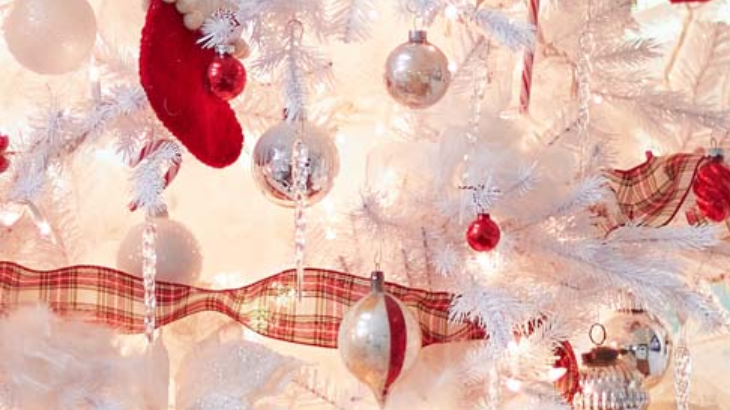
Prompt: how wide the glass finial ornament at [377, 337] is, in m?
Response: Looks like 0.059 m.

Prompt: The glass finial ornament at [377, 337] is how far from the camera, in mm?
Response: 1774 mm from the camera.

